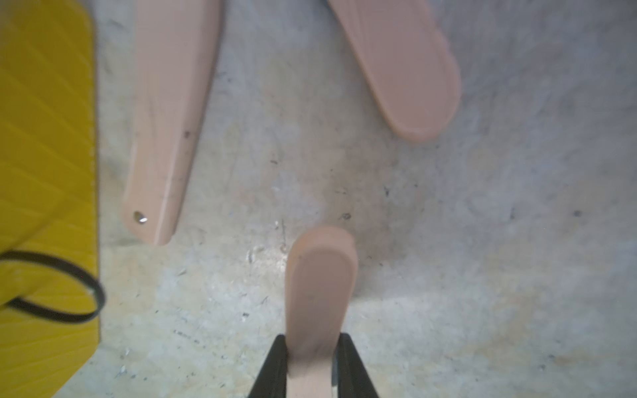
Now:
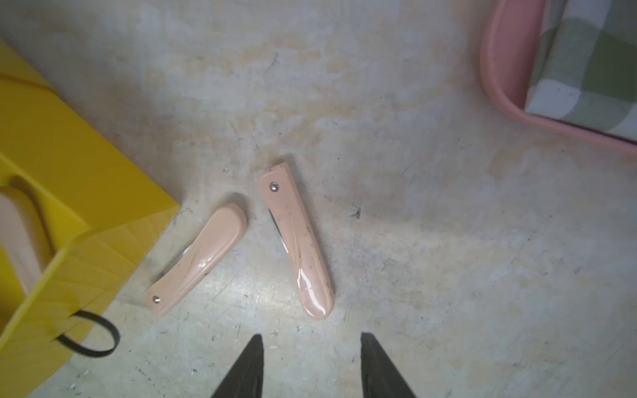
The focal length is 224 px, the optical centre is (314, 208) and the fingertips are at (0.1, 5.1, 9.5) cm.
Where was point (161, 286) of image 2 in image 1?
[135, 193]
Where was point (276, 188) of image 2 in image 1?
out of view
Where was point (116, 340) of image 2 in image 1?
[99, 293]
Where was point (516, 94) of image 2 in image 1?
out of view
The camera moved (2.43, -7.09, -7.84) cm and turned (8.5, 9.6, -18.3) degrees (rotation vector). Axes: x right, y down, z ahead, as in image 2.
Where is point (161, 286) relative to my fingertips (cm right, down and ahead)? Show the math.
Match in image 1: (135, 193)
Lens distortion: small
Without the rotation = (135, 193) rotated by (-8.5, -9.6, 18.3) degrees = (80, 156)
Disparity in y = 156 - 286 = -130 px
Pixels from centre = 156 - 208 = -52 px
Depth = (focal length · move down - pixels from centre · move ahead) / disparity = (224 · (-7.09) - (-52) · (-7.84)) / (-130) = (-1588.16 - 407.68) / (-130) = -1995.84 / (-130) = 15.4 cm
Right of the camera ≈ -10.6 cm
Down from the camera ≈ 5.0 cm
Offset = (right, down, depth) - fingertips = (-10.6, 5.0, 15.4) - (0.1, 5.1, 9.5) = (-10.7, -0.1, 5.9) cm
Between the fingers? no
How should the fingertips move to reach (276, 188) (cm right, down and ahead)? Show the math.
Match in image 1: out of view, so can't triangulate
Estimated depth ≈ 14.1 cm
Right of the camera = (x - centre x) · depth / focal length = (276 - 314) · 14.1 / 224 = -2.4 cm
Down from the camera = (y - centre y) · depth / focal length = (188 - 208) · 14.1 / 224 = -1.3 cm
Offset = (right, down, depth) - fingertips = (-2.4, -1.3, 14.1) - (0.1, 5.1, 9.5) = (-2.5, -6.4, 4.6) cm
Between the fingers? no
